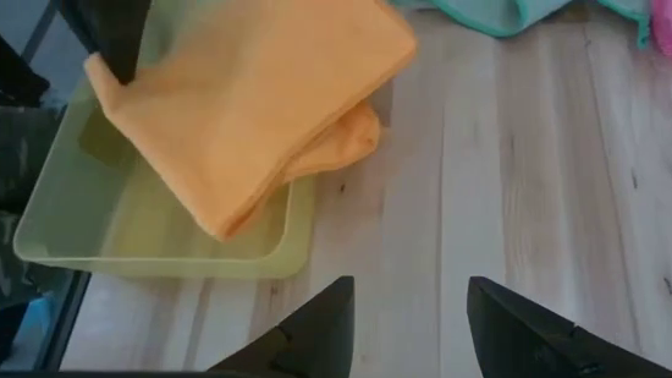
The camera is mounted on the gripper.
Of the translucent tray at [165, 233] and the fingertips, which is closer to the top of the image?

the translucent tray at [165, 233]

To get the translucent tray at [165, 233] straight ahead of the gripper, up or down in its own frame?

down

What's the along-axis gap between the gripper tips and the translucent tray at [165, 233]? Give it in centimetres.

19.9 centimetres

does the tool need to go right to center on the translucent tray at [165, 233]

no

